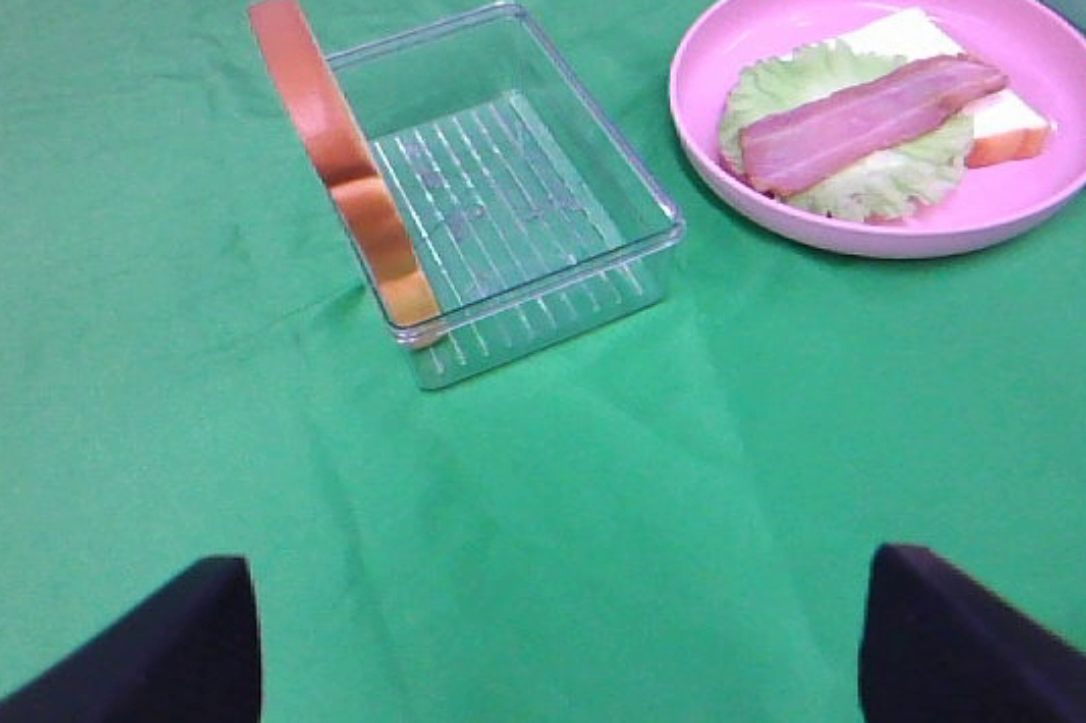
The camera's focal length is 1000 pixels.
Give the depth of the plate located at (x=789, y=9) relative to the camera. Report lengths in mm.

560 mm

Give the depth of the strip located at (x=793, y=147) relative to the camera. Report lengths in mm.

465 mm

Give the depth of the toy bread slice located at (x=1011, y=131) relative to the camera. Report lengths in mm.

482 mm

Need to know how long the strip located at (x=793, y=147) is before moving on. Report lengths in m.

0.13 m

